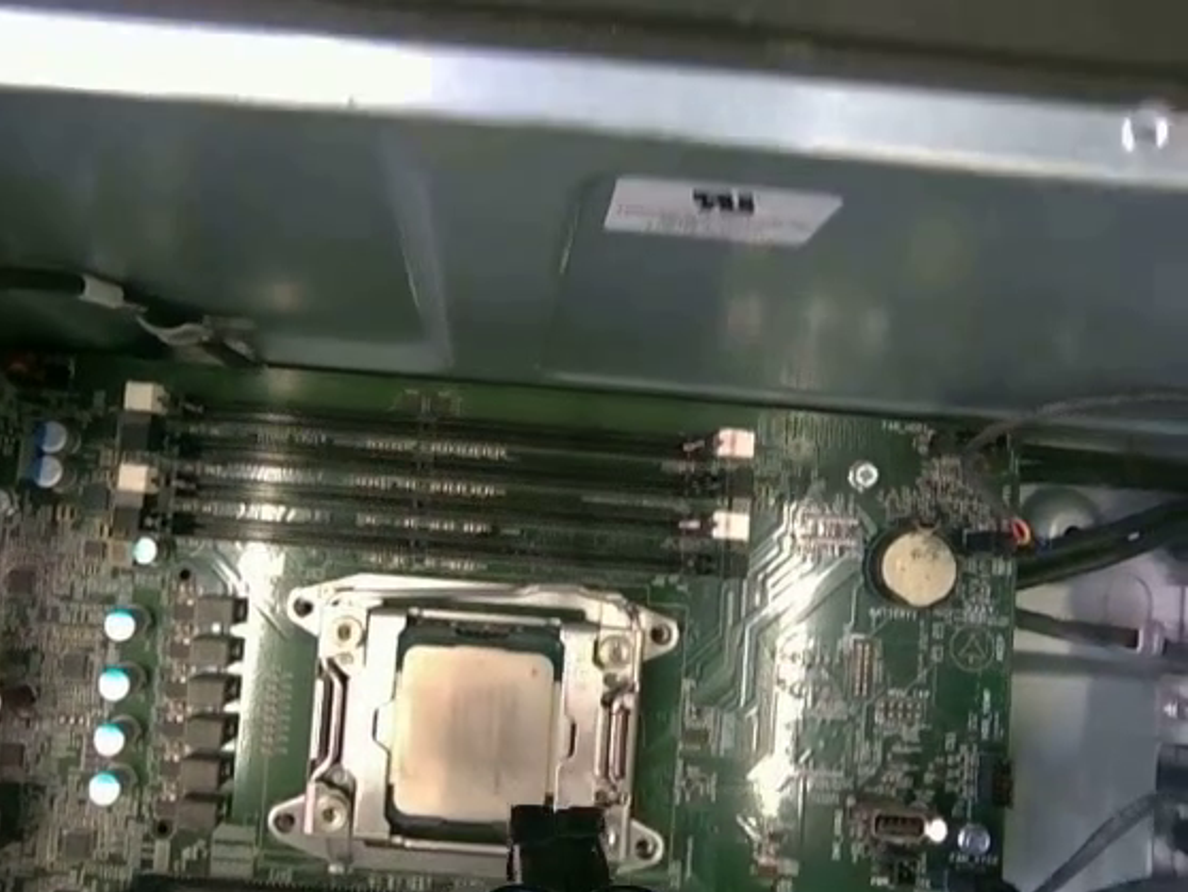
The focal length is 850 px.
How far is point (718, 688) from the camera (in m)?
0.223
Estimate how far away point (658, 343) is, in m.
0.185
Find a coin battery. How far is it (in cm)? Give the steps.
Location: (916, 563)
Edges: (864, 555), (956, 573)
Span in the image = sqrt((956 - 864)^2 + (573 - 555)^2) = 94 px
Real span: about 2.3 cm
Depth = focal length * real span / span in the image = 850 * 2.3 / 94 = 20.8 cm
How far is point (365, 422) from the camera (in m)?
0.224
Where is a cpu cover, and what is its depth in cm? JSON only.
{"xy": [618, 735], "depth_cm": 21.5}
